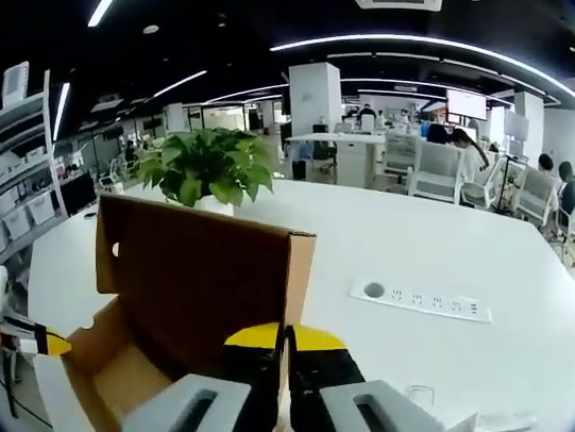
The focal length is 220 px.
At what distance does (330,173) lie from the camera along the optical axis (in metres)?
4.052

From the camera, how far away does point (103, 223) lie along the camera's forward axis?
23.8 centimetres

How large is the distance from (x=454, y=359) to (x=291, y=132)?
574.5 cm

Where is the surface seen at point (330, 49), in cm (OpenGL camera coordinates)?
(95.8, 376.2, -398.4)

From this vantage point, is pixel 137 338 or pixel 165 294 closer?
pixel 165 294

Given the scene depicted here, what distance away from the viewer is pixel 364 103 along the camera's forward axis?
564.7 centimetres

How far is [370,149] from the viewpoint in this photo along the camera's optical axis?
296.3cm

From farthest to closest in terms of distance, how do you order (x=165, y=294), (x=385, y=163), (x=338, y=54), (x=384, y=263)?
(x=338, y=54)
(x=385, y=163)
(x=384, y=263)
(x=165, y=294)

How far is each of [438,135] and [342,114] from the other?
4.158 m

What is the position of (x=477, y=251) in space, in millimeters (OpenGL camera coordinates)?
(509, -92, -435)

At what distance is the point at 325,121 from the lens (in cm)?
501.4

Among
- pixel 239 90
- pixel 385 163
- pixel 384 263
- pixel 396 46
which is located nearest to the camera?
pixel 384 263

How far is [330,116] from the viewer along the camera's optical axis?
4.952 meters

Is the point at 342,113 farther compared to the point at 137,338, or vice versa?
the point at 342,113

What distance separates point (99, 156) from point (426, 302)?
684.0cm

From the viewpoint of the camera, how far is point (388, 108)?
17.592ft

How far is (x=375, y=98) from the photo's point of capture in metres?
5.455

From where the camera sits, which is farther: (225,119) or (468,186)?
(225,119)

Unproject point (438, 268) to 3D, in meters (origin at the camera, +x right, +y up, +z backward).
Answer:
(0.338, -0.116, -0.411)

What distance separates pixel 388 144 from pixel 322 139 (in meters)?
0.970

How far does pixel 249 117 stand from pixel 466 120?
508.0cm

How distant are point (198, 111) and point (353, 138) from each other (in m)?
4.442

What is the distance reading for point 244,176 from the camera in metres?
0.552
